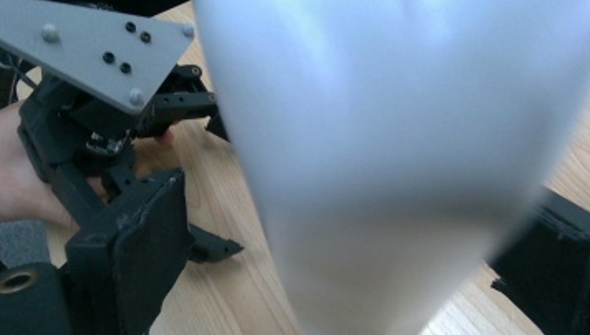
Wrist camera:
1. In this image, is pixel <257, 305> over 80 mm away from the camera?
Yes.
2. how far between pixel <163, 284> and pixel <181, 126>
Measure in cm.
23.6
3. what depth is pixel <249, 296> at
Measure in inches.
8.3
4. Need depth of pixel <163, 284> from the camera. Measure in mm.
81
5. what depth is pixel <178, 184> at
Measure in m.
0.089
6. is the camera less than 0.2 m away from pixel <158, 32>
Yes.
